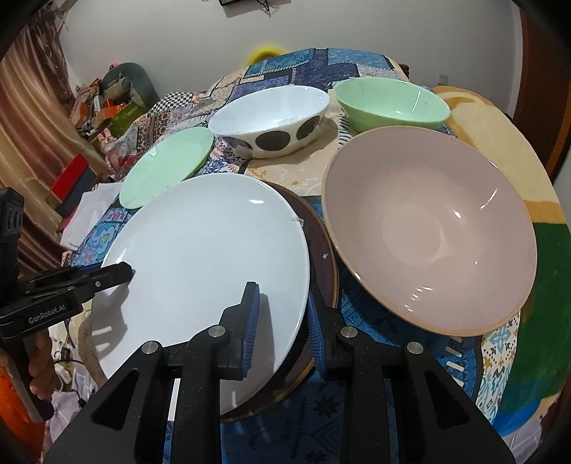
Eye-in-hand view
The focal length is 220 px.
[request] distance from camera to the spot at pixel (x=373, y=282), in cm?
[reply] Roughly 9.9 cm.
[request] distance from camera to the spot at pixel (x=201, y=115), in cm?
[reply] Roughly 53.2 cm.
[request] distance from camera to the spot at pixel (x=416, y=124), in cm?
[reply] Roughly 15.7 cm.
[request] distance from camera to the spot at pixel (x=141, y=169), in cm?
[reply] Roughly 33.2 cm.
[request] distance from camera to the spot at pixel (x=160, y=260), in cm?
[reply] Roughly 16.3 cm.
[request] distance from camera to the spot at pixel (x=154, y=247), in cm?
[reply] Roughly 17.0 cm.
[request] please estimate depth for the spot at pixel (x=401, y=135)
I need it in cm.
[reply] About 14.4 cm.
